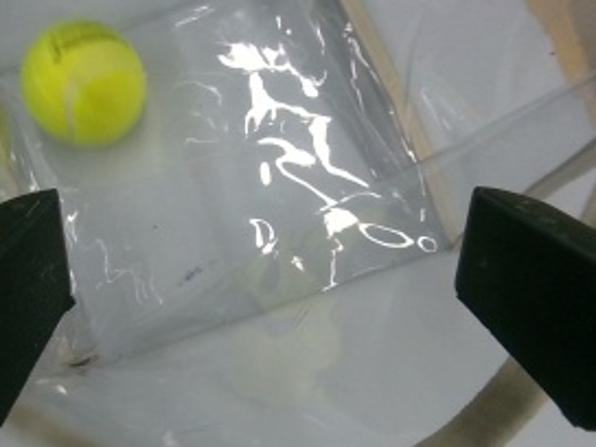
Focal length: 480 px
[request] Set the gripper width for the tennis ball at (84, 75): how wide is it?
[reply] ~2.7 in
